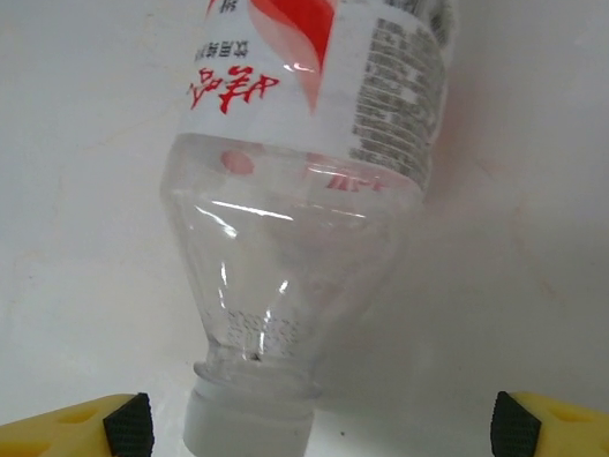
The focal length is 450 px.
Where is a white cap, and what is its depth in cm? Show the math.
Pixel: (240, 431)
Endpoints: (186, 417), (307, 442)
Apparent span = √((307 − 186)² + (442 − 417)²) = 124 px
True span ≈ 2.9 cm
Depth = focal length × true span ÷ apparent span = 450 × 2.9 ÷ 124 = 10.5 cm
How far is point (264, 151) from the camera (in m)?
0.090
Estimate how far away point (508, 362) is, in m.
0.127
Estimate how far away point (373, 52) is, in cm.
8.9
